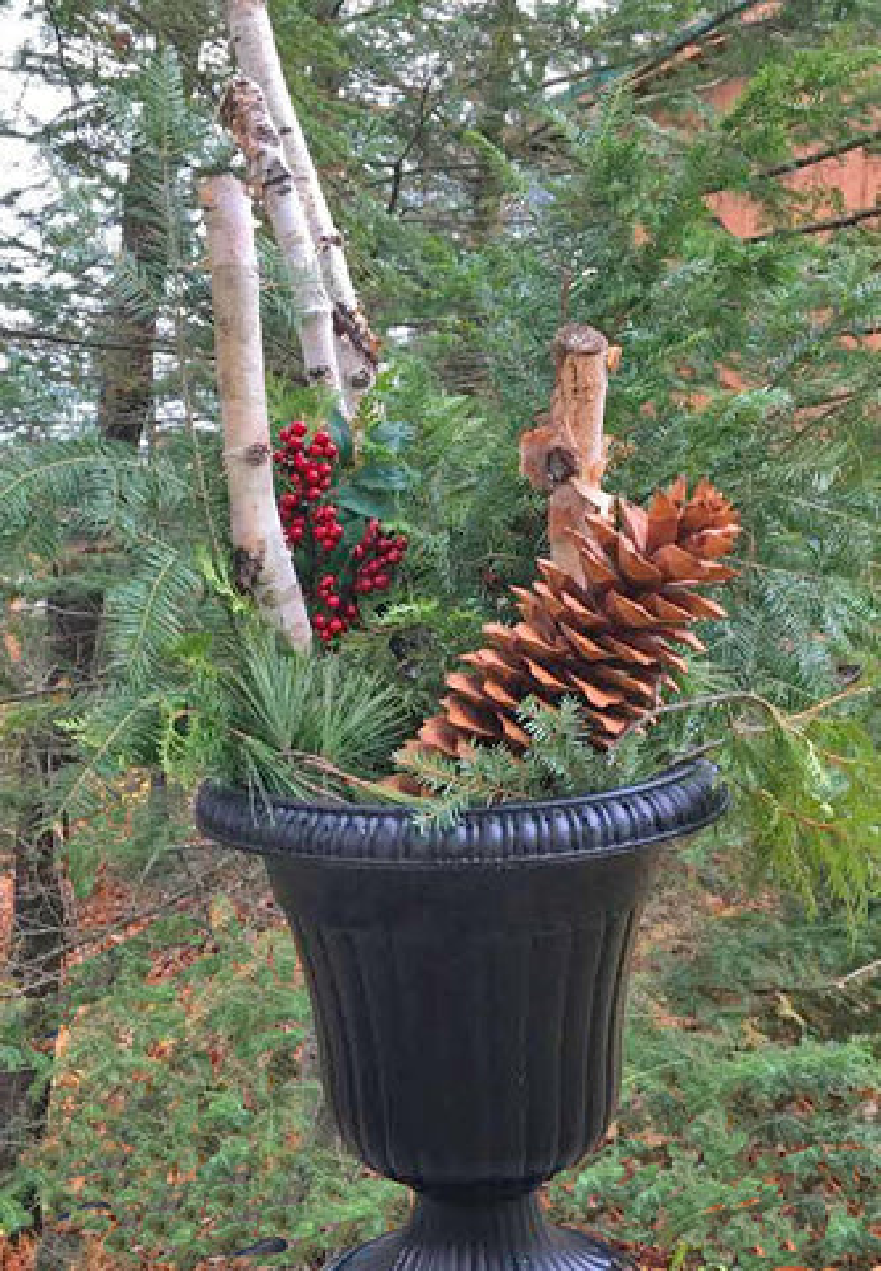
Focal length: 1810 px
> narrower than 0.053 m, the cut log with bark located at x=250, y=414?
yes
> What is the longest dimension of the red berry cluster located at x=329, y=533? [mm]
approx. 172 mm
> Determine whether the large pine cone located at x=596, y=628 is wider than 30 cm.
no
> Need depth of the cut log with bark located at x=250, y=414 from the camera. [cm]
approx. 142.3 cm
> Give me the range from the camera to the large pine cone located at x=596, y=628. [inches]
approx. 52.6 in
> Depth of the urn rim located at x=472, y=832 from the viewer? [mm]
approx. 1258 mm
